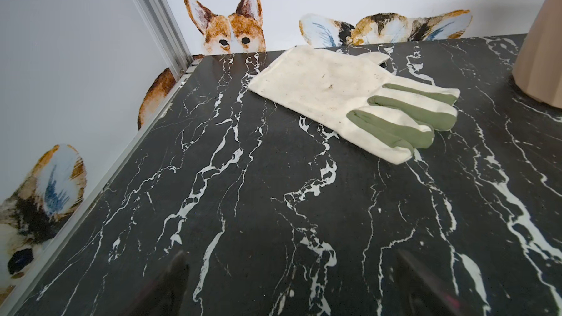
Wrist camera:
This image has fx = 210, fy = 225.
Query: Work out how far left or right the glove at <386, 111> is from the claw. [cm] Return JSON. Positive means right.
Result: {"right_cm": 10.7}
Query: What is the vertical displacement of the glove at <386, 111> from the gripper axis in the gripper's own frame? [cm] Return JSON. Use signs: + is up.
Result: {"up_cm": 1.0}
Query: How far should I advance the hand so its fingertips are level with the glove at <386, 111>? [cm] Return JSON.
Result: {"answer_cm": 17.1}
